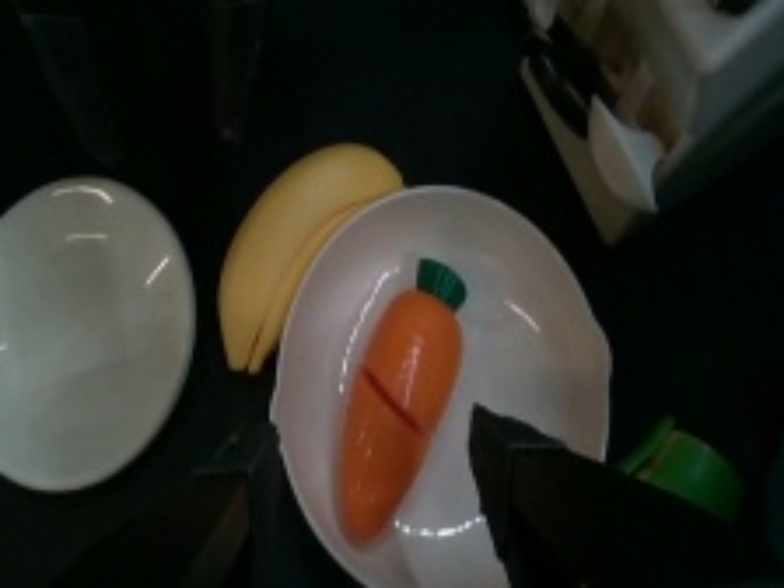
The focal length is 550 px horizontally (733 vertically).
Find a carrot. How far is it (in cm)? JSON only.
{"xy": [407, 393], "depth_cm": 19.5}
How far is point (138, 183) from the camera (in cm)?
25.0
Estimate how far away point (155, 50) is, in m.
0.266
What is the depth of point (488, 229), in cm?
21.5
